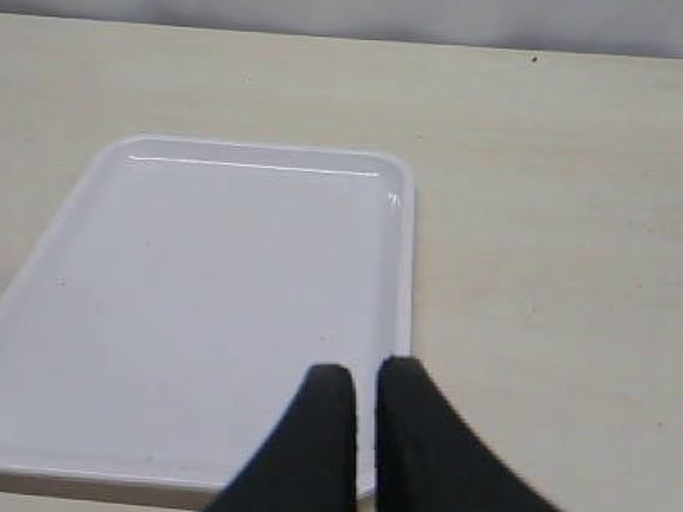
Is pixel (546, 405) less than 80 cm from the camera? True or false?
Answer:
true
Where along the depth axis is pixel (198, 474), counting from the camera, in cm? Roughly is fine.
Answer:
roughly 33 cm
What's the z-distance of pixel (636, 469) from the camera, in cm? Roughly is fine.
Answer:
roughly 36 cm
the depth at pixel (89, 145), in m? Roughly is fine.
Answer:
roughly 0.55 m
